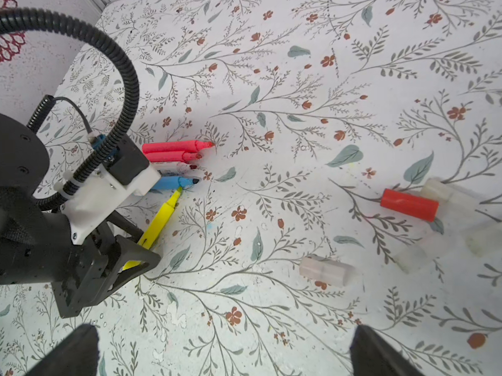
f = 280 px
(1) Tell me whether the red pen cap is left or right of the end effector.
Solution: right
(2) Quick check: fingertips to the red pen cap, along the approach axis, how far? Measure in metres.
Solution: approx. 0.128 m
